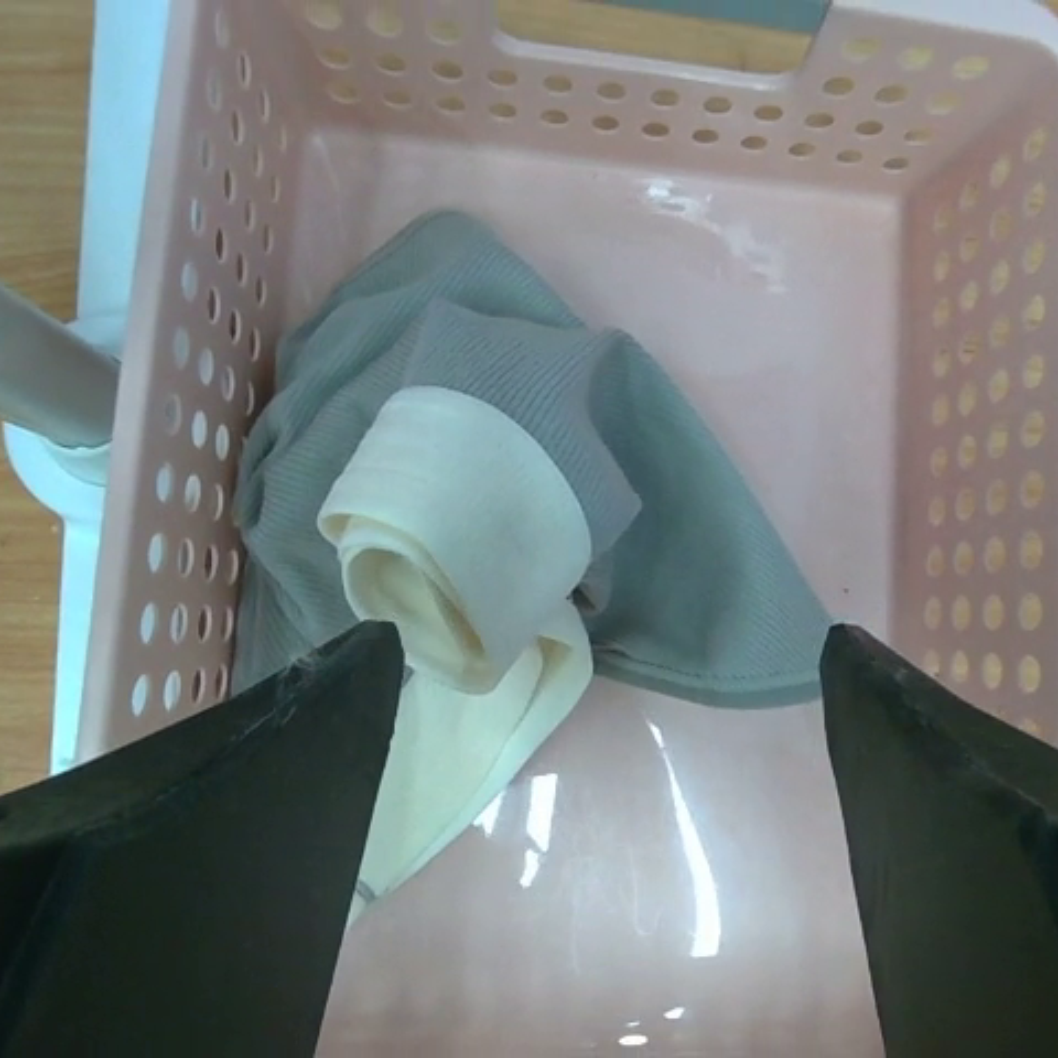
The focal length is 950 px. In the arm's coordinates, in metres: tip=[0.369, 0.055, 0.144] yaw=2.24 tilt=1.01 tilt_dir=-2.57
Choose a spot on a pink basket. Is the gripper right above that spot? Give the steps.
Pink basket: pixel (816, 221)
Going straight down, the gripper lands at: (576, 650)
Gap right in the picture ≈ 0.079 m
Gap up in the picture ≈ 0.135 m
Picture right, in the arm's axes = (cos(yaw), sin(yaw)) = (cos(2.24), sin(2.24)) = (-0.620, 0.784)
Picture up, in the arm's axes = (-sin(yaw), cos(yaw)) = (-0.784, -0.620)
Move = gap right × picture right + gap up × picture up = 0.079 × (-0.620, 0.784) + 0.135 × (-0.784, -0.620) = (-0.155, -0.022) m
Target = tip + move = (0.369, 0.055) + (-0.155, -0.022) = (0.214, 0.033) m
Distance to move = √((-0.155)² + (-0.022)²) = 0.157 m
Lined up (within 0.02 m)? 0.157 ≥ 0.02, so no
